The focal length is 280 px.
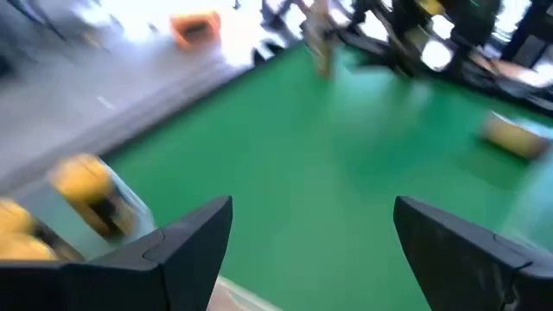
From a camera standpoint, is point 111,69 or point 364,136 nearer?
point 364,136

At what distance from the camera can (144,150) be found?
0.460 meters

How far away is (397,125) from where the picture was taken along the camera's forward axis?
0.513m

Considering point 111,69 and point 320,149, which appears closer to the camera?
point 320,149

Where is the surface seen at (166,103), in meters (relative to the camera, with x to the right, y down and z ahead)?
(-0.729, -0.356, 1.801)

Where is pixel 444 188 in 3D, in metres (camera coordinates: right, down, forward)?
(0.252, 0.046, 0.423)

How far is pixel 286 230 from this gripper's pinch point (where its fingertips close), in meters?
0.275

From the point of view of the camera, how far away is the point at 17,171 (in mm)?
1419

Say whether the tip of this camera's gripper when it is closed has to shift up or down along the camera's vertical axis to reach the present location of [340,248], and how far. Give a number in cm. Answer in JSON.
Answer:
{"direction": "down", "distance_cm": 9.7}

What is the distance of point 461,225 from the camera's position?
7.6 cm

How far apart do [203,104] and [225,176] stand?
18.7cm

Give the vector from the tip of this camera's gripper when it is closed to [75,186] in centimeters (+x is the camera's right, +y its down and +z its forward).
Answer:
(-21.4, 0.9, 16.8)

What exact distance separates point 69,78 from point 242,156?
2.136 metres

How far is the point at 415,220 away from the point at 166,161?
42.6cm

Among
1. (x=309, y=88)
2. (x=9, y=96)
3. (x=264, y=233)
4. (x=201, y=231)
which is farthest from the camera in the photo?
(x=9, y=96)

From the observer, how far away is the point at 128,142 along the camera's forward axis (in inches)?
18.53

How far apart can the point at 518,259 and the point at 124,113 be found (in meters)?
1.968

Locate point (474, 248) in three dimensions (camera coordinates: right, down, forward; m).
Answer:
(0.047, 0.021, 0.066)

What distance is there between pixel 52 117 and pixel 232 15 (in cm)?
174.0

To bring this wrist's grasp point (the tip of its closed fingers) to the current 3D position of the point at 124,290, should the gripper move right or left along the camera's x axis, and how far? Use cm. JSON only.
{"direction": "left", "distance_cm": 3.5}

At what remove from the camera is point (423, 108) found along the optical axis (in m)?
0.548

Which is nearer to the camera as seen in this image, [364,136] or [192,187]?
[192,187]

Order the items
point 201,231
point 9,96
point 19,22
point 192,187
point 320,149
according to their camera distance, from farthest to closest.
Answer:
point 19,22 → point 9,96 → point 320,149 → point 192,187 → point 201,231

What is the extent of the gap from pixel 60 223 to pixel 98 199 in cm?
13.3

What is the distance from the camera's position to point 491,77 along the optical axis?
1.931 ft

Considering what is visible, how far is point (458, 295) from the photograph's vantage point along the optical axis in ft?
0.219

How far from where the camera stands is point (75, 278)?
35 mm
